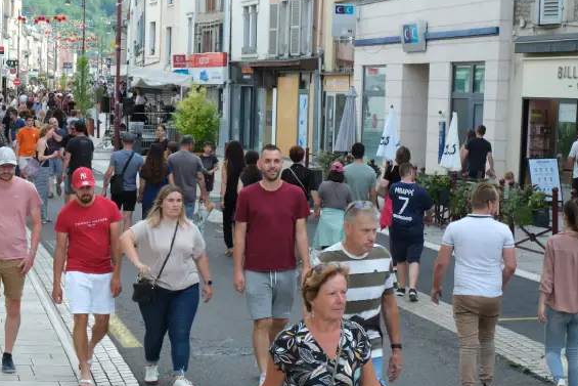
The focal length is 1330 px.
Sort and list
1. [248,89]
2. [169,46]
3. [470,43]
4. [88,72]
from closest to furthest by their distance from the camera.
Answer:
[470,43]
[248,89]
[169,46]
[88,72]

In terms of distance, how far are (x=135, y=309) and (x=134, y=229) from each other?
4.21 metres

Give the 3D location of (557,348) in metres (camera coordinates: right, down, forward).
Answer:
(1.97, 1.14, 9.86)

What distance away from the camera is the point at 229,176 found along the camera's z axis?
18276 mm

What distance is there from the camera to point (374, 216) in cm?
768

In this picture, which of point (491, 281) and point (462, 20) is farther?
point (462, 20)

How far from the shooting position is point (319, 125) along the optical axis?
4053cm

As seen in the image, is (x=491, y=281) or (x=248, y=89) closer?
(x=491, y=281)

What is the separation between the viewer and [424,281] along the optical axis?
1640 centimetres

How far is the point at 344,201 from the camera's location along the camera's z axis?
45.3 ft

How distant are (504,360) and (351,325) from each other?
6.17m

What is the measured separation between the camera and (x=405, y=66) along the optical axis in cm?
3257

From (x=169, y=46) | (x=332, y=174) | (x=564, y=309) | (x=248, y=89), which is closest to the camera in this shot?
(x=564, y=309)

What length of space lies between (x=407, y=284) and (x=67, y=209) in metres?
5.78

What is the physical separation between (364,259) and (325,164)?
66.3 ft

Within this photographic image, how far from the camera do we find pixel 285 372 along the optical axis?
5.67 meters

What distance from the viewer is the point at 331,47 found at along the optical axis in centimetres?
3951

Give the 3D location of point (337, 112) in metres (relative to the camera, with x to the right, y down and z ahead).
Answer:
(1.40, -2.36, 39.18)

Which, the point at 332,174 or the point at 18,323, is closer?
the point at 18,323

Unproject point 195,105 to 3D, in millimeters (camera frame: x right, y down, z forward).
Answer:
(-2666, -2489, 38158)

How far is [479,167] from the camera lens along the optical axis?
80.6 ft

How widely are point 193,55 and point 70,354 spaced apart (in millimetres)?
38088

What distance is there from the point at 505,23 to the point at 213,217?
7337mm
